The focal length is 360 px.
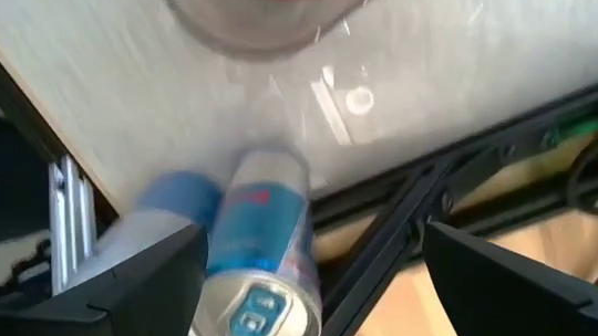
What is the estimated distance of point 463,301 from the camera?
87 millimetres

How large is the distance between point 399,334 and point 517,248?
0.420 feet

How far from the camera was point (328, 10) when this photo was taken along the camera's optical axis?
212 millimetres

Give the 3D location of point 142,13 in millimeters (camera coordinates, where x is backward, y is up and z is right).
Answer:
(-210, 92, -93)

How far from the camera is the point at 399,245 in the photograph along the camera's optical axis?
0.20 meters

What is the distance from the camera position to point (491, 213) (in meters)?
0.25

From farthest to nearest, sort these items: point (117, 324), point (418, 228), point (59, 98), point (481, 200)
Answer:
1. point (481, 200)
2. point (59, 98)
3. point (418, 228)
4. point (117, 324)

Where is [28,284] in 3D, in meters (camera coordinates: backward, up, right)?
(-0.356, -0.121, -0.281)

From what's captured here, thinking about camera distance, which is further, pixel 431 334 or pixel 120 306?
pixel 431 334

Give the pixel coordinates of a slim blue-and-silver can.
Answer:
(258, 258)

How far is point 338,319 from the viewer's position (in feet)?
0.54

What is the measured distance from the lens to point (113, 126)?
0.24 metres

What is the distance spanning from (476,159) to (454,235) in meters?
0.14

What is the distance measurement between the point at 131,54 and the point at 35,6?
59mm

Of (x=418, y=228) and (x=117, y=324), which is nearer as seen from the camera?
(x=117, y=324)

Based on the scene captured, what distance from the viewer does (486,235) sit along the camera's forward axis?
0.849 feet

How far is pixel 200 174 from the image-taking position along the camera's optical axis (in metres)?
0.26

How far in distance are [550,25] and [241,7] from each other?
18.2 cm
